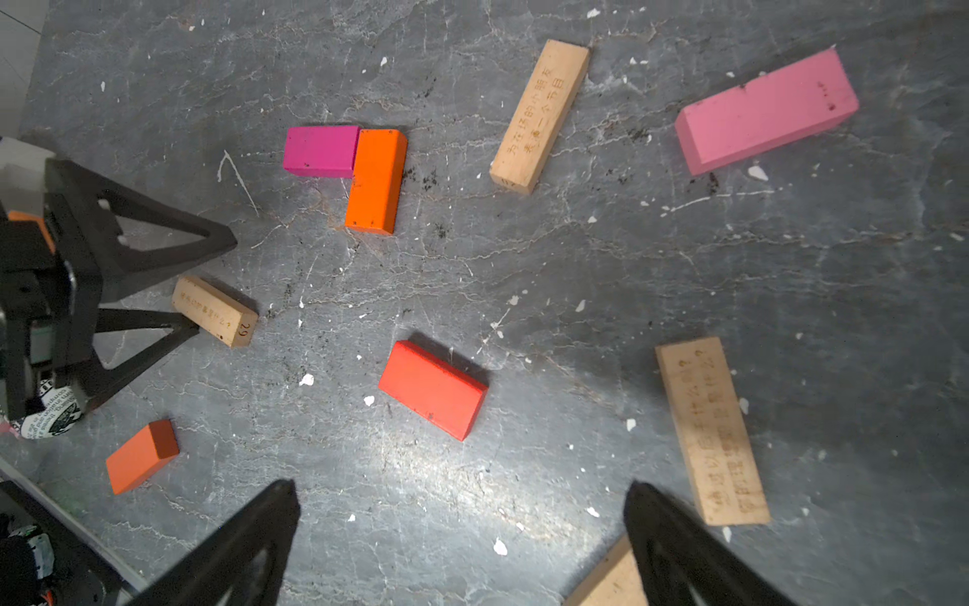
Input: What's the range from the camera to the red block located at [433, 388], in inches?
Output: From the viewpoint of this photo, the red block located at [433, 388] is 7.7 in away.
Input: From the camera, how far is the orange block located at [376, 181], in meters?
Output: Along the camera's viewing axis, the orange block located at [376, 181] is 0.216 m out.
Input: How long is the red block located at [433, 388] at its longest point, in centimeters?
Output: Taking its longest dimension, the red block located at [433, 388] measures about 6.1 cm.
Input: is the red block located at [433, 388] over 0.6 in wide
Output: Yes
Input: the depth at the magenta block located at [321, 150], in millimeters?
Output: From the lens, the magenta block located at [321, 150] is about 231 mm away.
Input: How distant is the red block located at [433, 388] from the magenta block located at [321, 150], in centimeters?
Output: In the real scene, the magenta block located at [321, 150] and the red block located at [433, 388] are separated by 16.7 cm, point to point.
